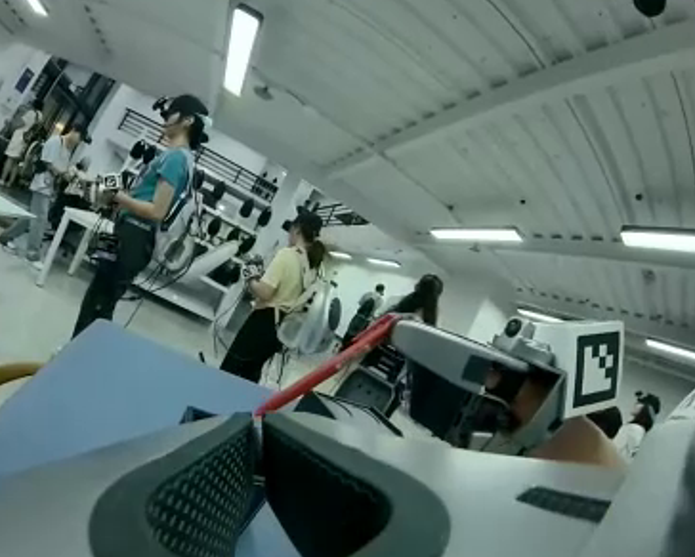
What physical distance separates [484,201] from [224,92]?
3.440 meters

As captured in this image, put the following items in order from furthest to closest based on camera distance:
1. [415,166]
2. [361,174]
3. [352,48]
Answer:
[361,174], [415,166], [352,48]

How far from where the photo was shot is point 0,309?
3.247 feet

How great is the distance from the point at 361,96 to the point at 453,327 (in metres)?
3.994

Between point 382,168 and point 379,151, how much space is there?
0.606 meters

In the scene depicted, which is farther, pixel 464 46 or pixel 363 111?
pixel 363 111

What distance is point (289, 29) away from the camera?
1897 mm

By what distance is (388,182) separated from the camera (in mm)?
3882

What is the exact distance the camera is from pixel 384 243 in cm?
509.6

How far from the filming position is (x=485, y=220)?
3755 millimetres

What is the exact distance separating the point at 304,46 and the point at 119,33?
2451mm

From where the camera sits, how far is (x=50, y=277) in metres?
1.765

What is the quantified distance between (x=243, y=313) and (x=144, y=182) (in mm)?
3221

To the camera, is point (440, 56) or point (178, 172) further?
point (440, 56)

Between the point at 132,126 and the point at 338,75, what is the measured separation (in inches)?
149.20

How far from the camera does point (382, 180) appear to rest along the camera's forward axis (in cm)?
387.3

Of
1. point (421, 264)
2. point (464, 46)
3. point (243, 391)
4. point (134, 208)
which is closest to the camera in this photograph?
point (243, 391)

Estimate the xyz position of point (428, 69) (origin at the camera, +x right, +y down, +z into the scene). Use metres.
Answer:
(0.690, -1.515, 1.942)

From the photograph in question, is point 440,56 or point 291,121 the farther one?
point 291,121

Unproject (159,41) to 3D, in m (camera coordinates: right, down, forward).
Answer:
(-1.876, -2.742, 2.185)

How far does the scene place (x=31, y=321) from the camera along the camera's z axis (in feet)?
3.821

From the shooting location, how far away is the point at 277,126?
3.598m

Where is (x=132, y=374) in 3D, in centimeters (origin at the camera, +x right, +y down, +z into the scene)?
(-37.7, 18.5, 41.0)
